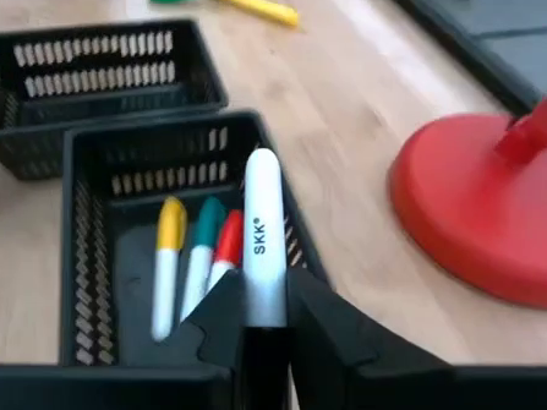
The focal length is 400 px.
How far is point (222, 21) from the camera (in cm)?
40.2
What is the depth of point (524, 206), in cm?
24.2
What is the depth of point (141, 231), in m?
0.24
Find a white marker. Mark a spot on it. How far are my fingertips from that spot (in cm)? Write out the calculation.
Where the fingertips would meet: pixel (259, 283), depth ≈ 10.9 cm
White marker: pixel (263, 227), depth ≈ 10.2 cm
Forward = object depth − fingertip depth = 10.2 − 10.9 = -0.7 cm
Right of the fingertips ≈ 0.0 cm
Down from the fingertips ≈ -1.6 cm
Total distance = √(forward² + right² + down²) = √((-0.7)² + 0.0² + (-1.6)²) = 1.7 cm
